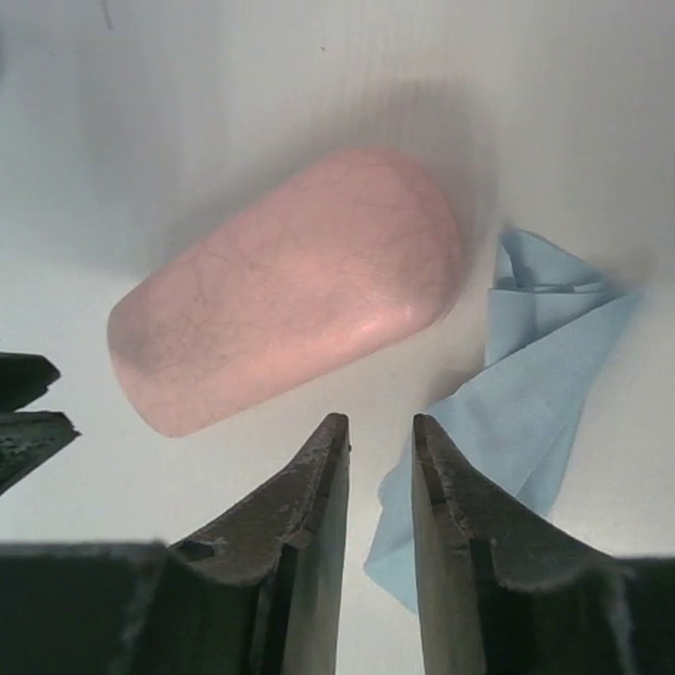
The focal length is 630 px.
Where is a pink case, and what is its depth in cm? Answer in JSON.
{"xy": [322, 275], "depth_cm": 18.6}
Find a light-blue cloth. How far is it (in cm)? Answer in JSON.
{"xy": [561, 315], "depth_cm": 18.3}
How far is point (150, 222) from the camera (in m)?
0.278
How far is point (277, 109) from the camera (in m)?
0.231
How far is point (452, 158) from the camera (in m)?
0.199
